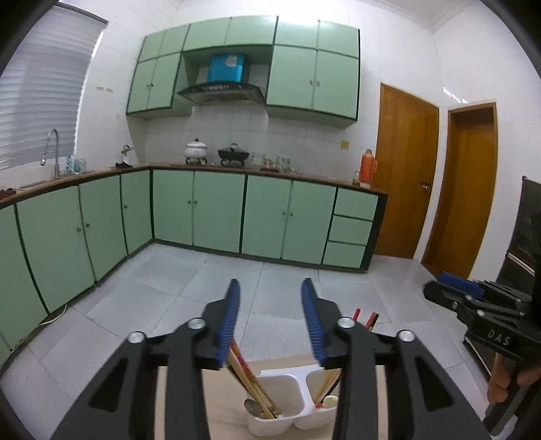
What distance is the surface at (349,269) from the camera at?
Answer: 179 cm
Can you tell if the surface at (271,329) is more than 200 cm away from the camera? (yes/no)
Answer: No
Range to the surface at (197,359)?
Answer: 6 cm
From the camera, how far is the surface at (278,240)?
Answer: 175 cm
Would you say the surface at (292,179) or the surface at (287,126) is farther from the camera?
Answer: The surface at (287,126)
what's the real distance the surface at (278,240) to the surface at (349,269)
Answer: 72 cm
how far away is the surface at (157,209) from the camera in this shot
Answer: 177 cm
